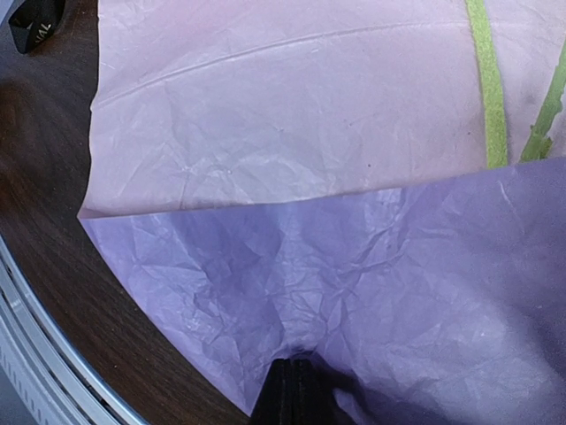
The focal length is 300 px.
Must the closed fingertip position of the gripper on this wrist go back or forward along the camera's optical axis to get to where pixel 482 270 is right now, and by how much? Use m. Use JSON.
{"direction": "back", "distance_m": 0.023}

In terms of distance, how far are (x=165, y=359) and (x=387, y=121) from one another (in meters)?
0.126

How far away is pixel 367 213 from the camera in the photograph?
0.087 m

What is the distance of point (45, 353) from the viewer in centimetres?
14.2

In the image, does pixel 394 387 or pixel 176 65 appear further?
pixel 176 65

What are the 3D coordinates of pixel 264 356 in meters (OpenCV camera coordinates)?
(-0.007, 0.048, 0.092)

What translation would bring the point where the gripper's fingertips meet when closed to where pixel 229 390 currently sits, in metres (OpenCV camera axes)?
(-0.023, 0.010, 0.002)

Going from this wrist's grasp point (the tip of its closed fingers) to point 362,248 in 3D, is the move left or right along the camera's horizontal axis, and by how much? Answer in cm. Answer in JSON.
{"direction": "right", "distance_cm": 2.0}

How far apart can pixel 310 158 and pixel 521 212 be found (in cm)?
6.8

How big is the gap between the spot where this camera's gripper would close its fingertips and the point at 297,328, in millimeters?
18

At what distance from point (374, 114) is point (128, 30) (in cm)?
14.2

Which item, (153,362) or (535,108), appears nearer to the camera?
(535,108)

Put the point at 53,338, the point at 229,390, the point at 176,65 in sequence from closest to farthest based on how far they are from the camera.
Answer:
the point at 229,390, the point at 176,65, the point at 53,338

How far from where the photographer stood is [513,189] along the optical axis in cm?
7.1

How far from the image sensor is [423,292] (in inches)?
2.95

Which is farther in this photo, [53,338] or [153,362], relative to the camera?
[53,338]

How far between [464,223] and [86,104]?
0.187m

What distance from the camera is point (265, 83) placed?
0.336 ft

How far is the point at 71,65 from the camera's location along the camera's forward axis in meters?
0.148

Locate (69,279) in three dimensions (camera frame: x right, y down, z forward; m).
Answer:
(-0.121, 0.038, 0.133)

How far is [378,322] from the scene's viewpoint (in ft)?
0.257

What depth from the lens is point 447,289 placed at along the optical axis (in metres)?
0.072

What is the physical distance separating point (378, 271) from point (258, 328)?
1.67 inches

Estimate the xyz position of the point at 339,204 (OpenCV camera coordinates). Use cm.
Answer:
(1.6, -0.2, 9.0)

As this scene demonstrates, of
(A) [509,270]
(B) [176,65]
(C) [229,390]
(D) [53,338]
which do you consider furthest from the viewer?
(D) [53,338]

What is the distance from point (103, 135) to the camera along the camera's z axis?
12.8 centimetres

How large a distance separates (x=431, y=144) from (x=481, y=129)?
19mm
